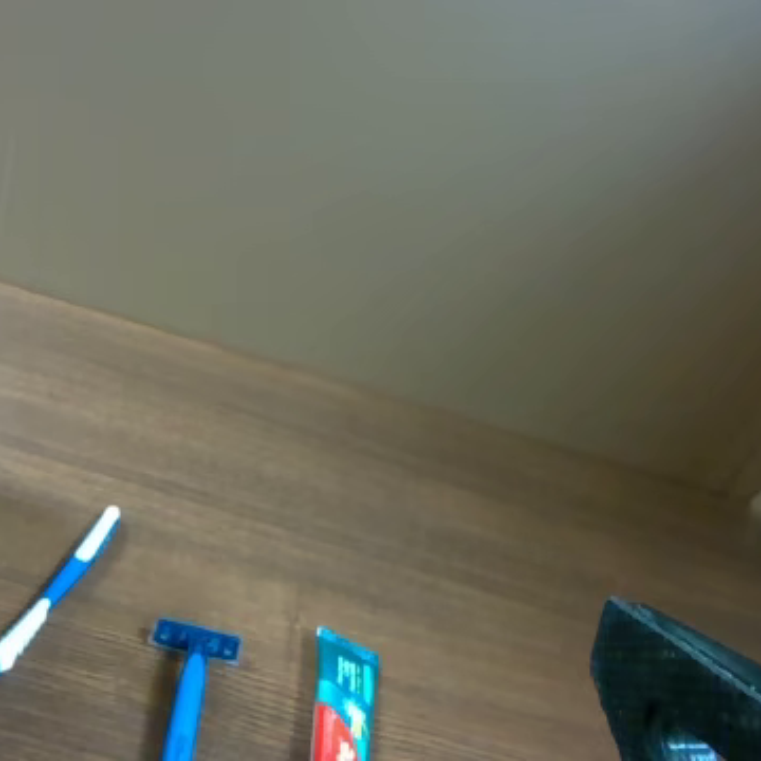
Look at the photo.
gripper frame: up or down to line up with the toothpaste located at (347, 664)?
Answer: Go down.
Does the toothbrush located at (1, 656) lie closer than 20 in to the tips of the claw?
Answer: Yes.
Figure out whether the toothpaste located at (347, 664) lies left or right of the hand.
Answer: I'm going with right.
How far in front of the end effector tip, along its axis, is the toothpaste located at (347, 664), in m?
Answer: 0.169 m along the approach axis.
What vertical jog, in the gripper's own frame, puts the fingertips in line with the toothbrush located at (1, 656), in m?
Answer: You'd move 0.144 m down.
